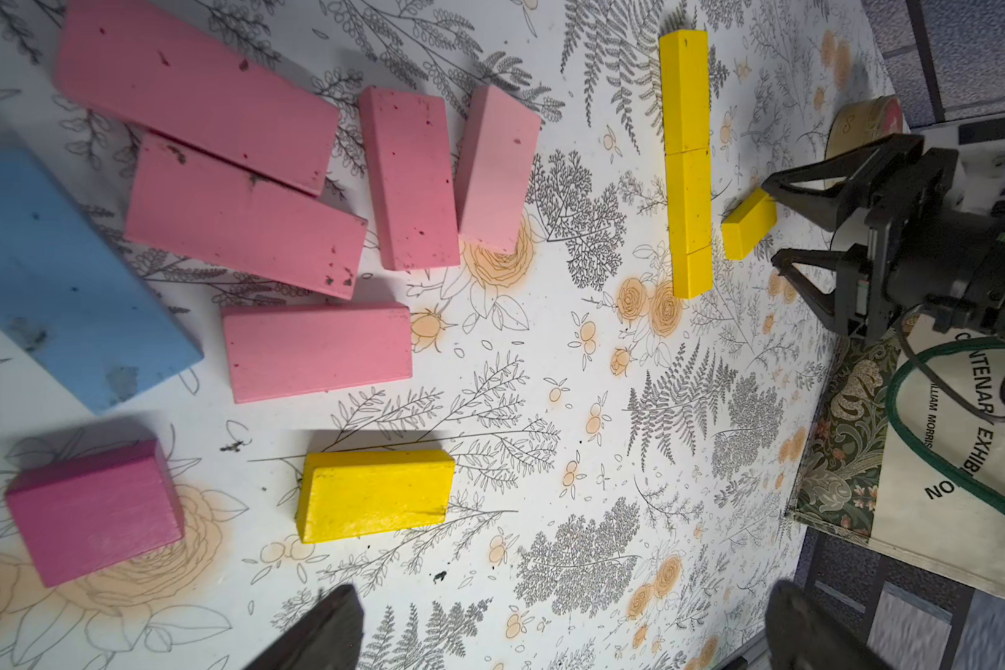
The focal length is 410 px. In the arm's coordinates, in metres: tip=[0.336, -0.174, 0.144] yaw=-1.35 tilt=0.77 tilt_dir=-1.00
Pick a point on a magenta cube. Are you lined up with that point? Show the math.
Magenta cube: at (96, 510)
Spot straight below the gripper: (372, 438)
Error right in the image ≈ -0.082 m
Error up in the image ≈ 0.005 m (as if seen from straight overhead; perspective puts the point's pixel below the landing spot)
Image right, in the arm's axes = (cos(yaw), sin(yaw)) = (cos(-1.35), sin(-1.35)) = (0.219, -0.976)
Image up, in the arm's axes = (-sin(yaw), cos(yaw)) = (0.976, 0.219)
Move = error right · image right + error up · image up = -0.082 · (0.219, -0.976) + 0.005 · (0.976, 0.219) = (-0.013, 0.081) m
Target = tip + move = (0.336, -0.174) + (-0.013, 0.081) = (0.323, -0.093) m
Distance to move = √((-0.013)² + 0.081²) = 0.082 m
Lined up (within 0.02 m)? 0.082 ≥ 0.02, so no
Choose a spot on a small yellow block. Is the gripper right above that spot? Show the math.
Small yellow block: at (689, 267)
Spot straight below the gripper: (372, 438)
Error right in the image ≈ 0.210 m
Error up in the image ≈ 0.069 m
Image right, in the arm's axes = (cos(yaw), sin(yaw)) = (cos(-1.35), sin(-1.35)) = (0.219, -0.976)
Image up, in the arm's axes = (-sin(yaw), cos(yaw)) = (0.976, 0.219)
Move = error right · image right + error up · image up = 0.210 · (0.219, -0.976) + 0.069 · (0.976, 0.219) = (0.113, -0.190) m
Target = tip + move = (0.336, -0.174) + (0.113, -0.190) = (0.449, -0.364) m
Distance to move = √(0.113² + (-0.190)²) = 0.221 m
Lined up (within 0.02 m)? 0.221 ≥ 0.02, so no
